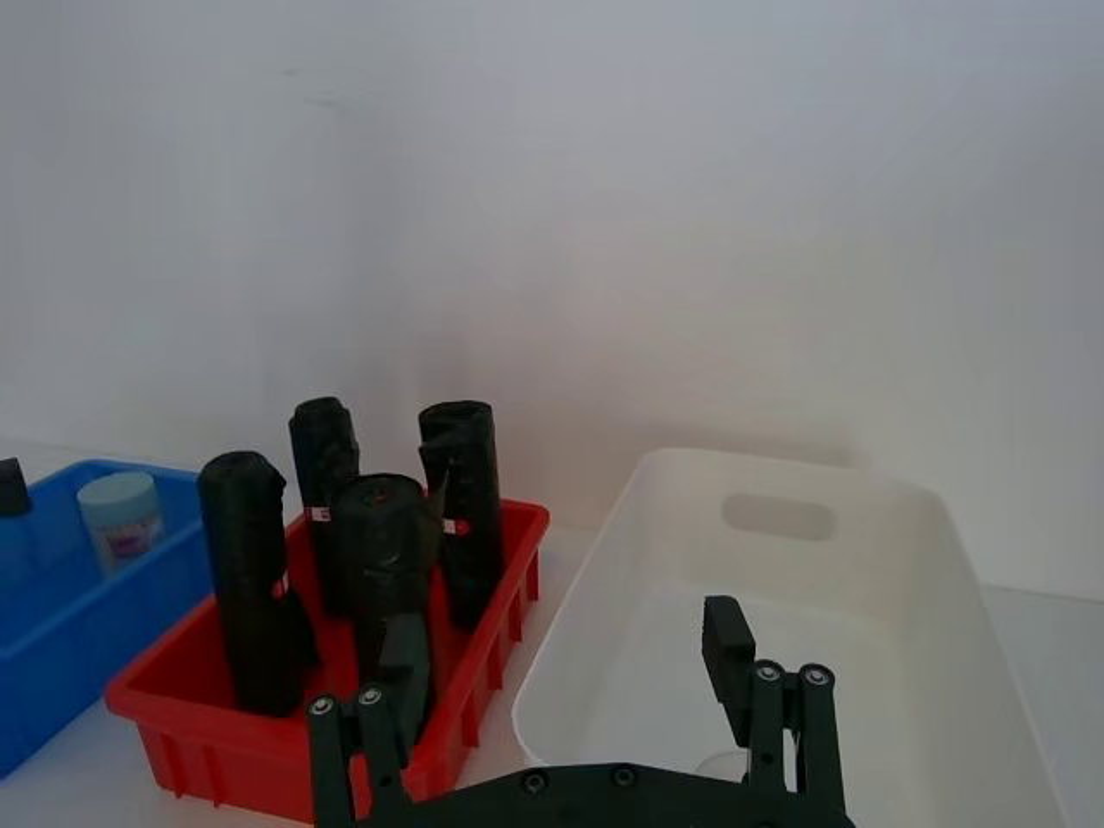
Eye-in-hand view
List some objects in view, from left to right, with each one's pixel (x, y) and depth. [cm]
1. blue plastic basket: [66, 628]; 39.0 cm
2. small jar: [121, 514]; 49.1 cm
3. red plastic basket: [178, 694]; 36.9 cm
4. black plastic bag roll: [268, 639]; 38.2 cm
5. black plastic bag roll: [321, 432]; 43.8 cm
6. black plastic bag roll: [388, 532]; 32.0 cm
7. black plastic bag roll: [457, 452]; 42.0 cm
8. white plastic bin: [871, 580]; 46.6 cm

